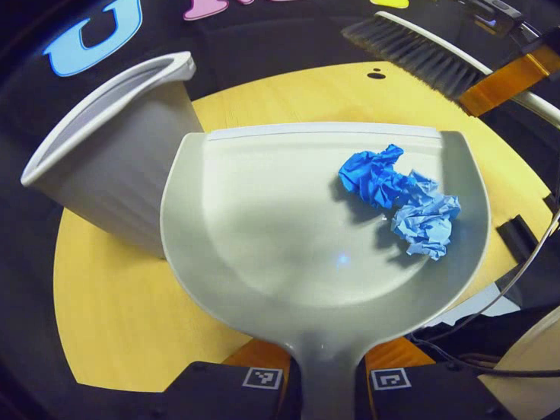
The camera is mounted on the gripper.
Input: How far off is the surface at x=410, y=360 from whoever took this picture, in centimetres?
Output: 7.1 cm
Input: How far would I have to move to get from the surface at x=342, y=204 to the grey dustpan at x=296, y=257 in a straight line, in centimetres?
Output: 4.8 cm
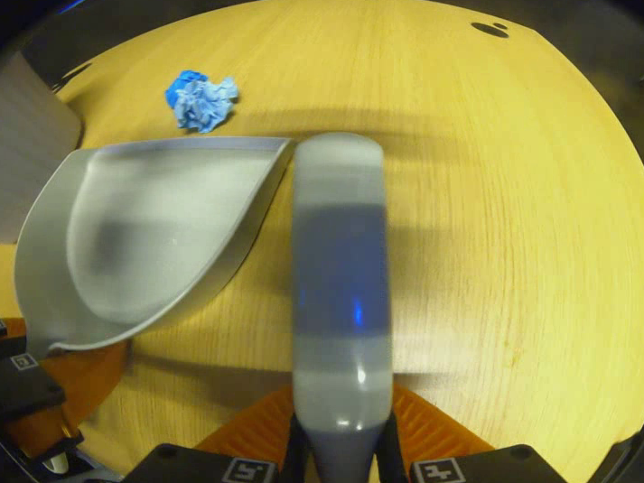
Input: How far off is the surface at x=157, y=105 from whoever took this picture, in centimetres?
Output: 21.6 cm
Input: How far would I have to move to get from the small broom at x=340, y=286 to the surface at x=412, y=477 in a straight line, in centimetres?
Output: 7.3 cm
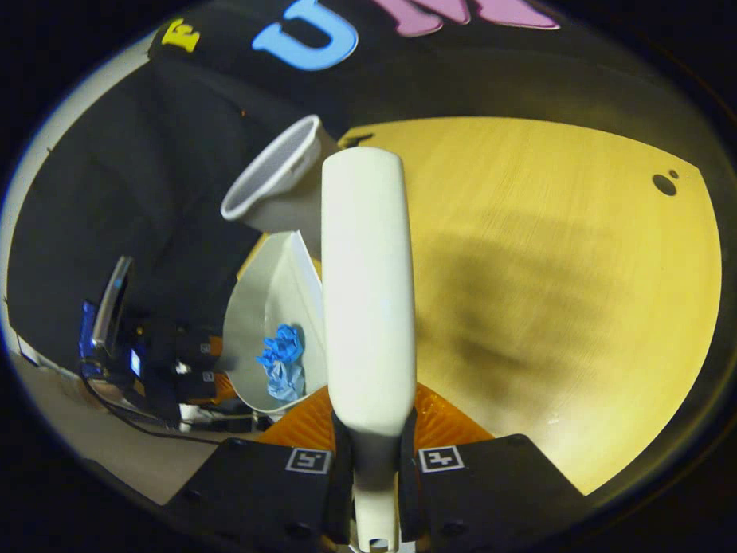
Input: How far off is the white broom handle at x=367, y=305 from whoever took this picture, in centimetres?
Output: 9.3 cm
Input: How far would I have to move to get from the white broom handle at x=367, y=305 to the surface at x=329, y=284 in a straight line, in centimetres?
Output: 1.7 cm
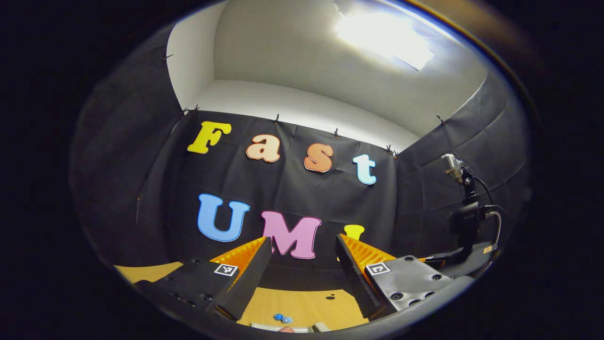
Input: How far off is the surface at x=264, y=177 from whoever took this picture, in centimetres?
Output: 65.9 cm
Input: How far would I have to move to get from the surface at x=264, y=177 to the surface at x=402, y=163 in a straight line, in centimetres?
Output: 82.7 cm
